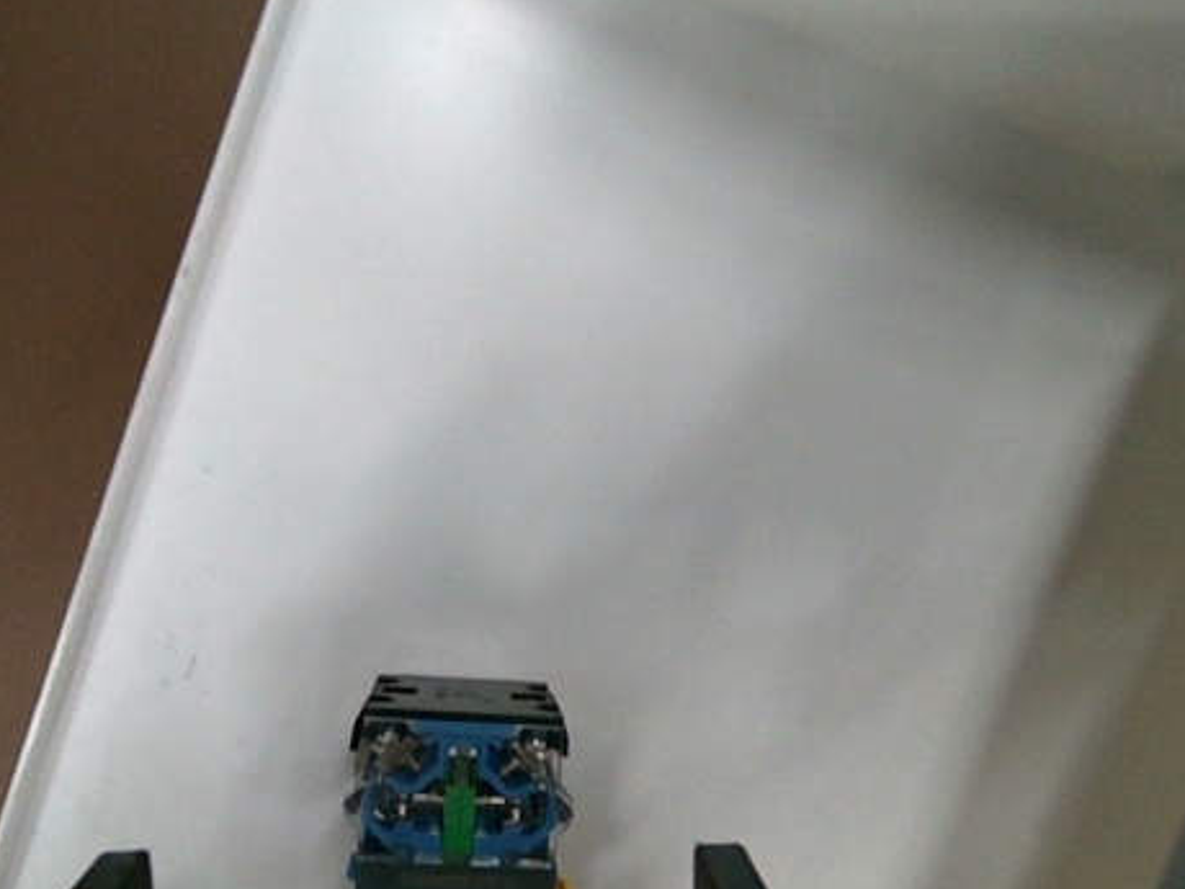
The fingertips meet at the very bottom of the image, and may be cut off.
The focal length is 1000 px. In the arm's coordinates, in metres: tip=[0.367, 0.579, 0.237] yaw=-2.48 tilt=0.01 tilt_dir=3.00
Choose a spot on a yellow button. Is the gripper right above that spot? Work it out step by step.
Yellow button: pixel (457, 846)
Going straight down, the gripper lands at: (437, 747)
Gap right in the picture: about 0.004 m
Gap up in the picture: about -0.019 m
Picture right, in the arm's axes = (cos(yaw), sin(yaw)) = (cos(-2.48), sin(-2.48)) = (-0.789, -0.614)
Picture up, in the arm's axes = (-sin(yaw), cos(yaw)) = (0.614, -0.789)
Move = gap right * picture right + gap up * picture up = 0.004 * (-0.789, -0.614) + (-0.019) * (0.614, -0.789) = (-0.015, 0.013) m
Goal = tip + move = (0.367, 0.579) + (-0.015, 0.013) = (0.352, 0.592) m
Distance to move = sqrt((-0.015)^2 + 0.013^2) = 0.01985 m
Lined up (within 0.02 m)? 0.01985 < 0.02, so yes
